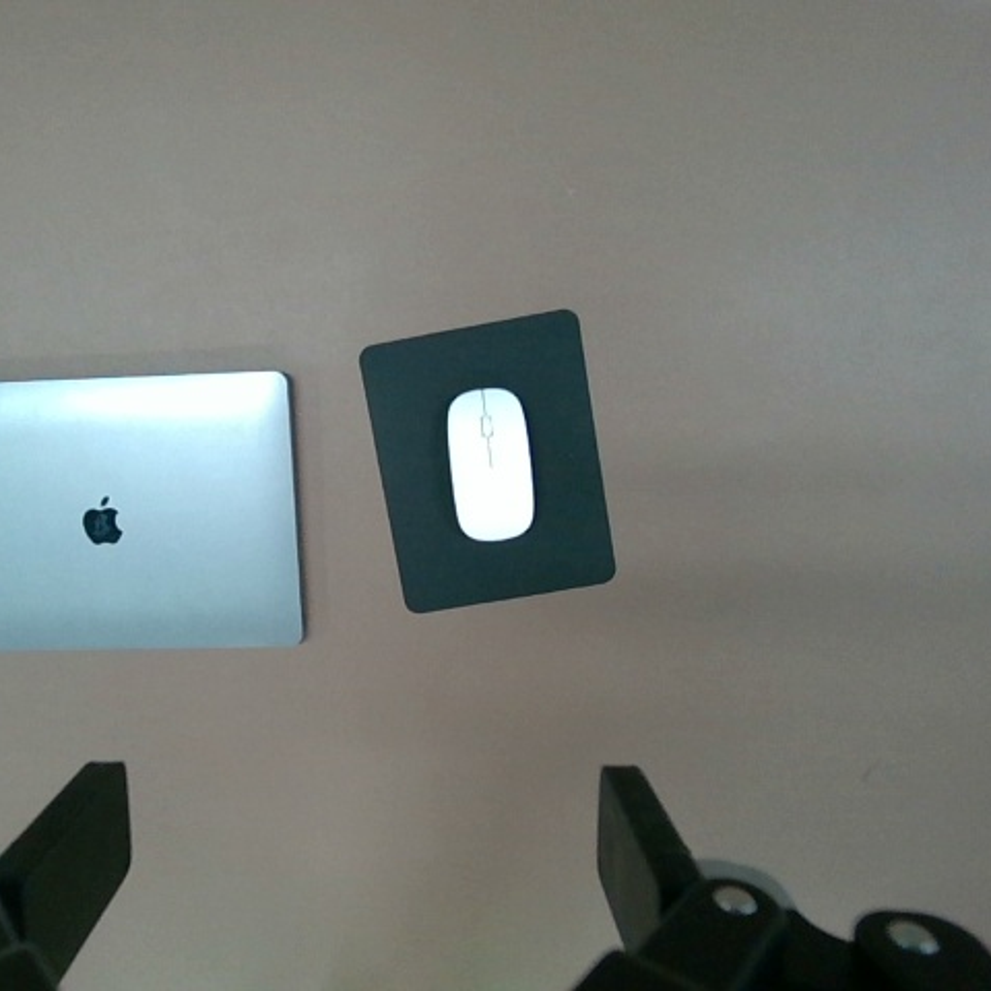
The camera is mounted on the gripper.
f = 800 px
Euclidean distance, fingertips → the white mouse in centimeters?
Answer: Around 43.5 centimeters to the white mouse.
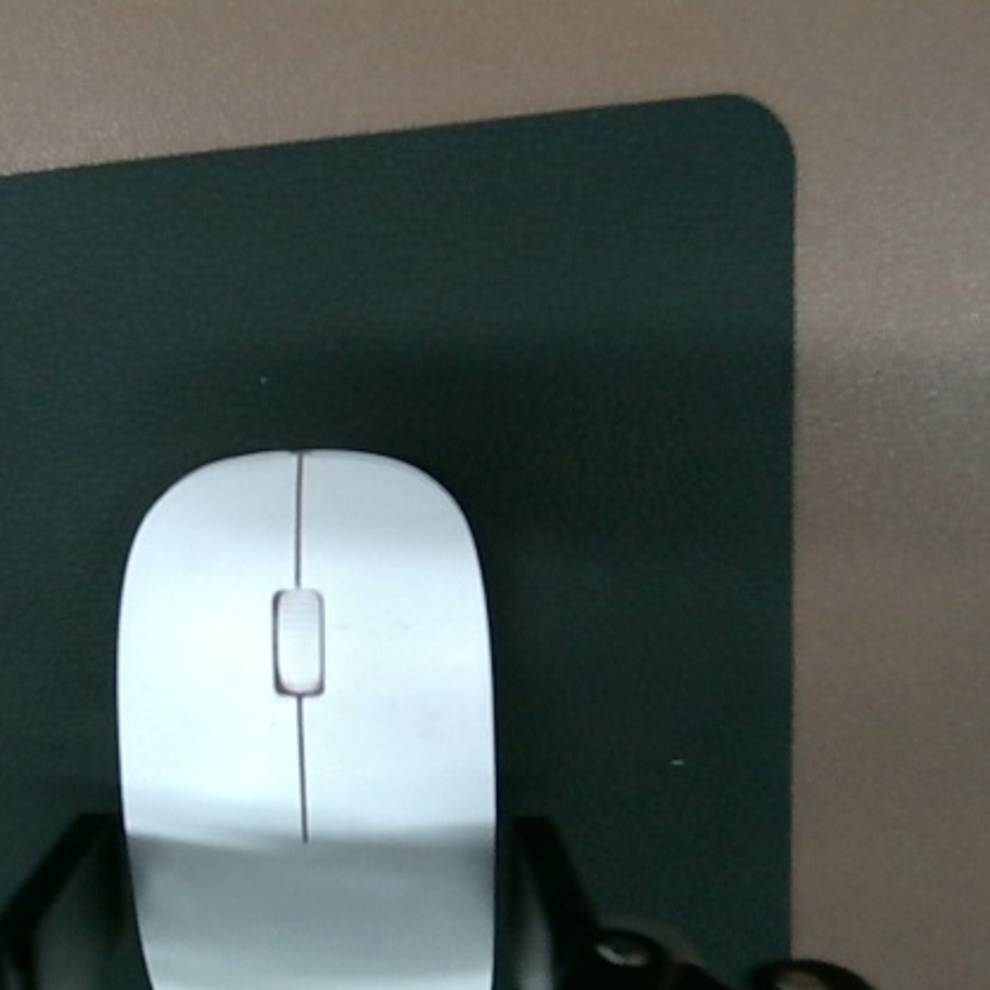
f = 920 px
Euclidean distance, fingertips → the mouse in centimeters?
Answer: Around 5.0 centimeters to the mouse.
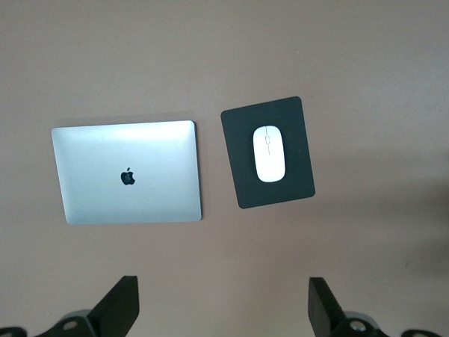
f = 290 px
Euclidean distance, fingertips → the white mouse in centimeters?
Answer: Around 43.4 centimeters to the white mouse.
